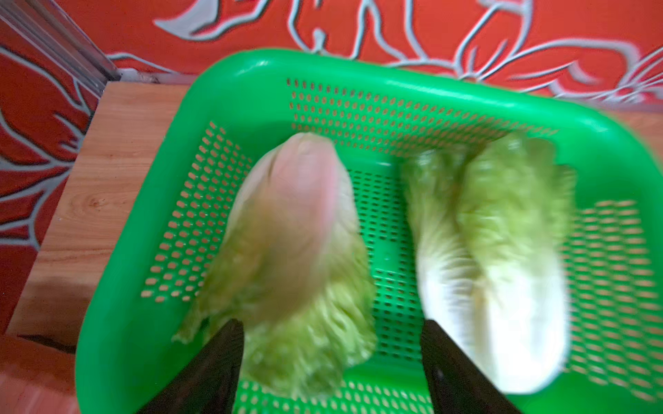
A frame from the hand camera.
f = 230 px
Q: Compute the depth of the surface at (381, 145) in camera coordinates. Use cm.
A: Roughly 24.8 cm
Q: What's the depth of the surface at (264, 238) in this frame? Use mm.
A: Roughly 150 mm
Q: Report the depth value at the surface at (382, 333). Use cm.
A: Roughly 21.8 cm
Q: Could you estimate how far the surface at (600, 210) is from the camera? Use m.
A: Roughly 0.201 m
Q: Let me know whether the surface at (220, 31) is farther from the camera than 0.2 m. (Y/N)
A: Y
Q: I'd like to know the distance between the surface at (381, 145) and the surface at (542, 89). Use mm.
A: Roughly 272 mm
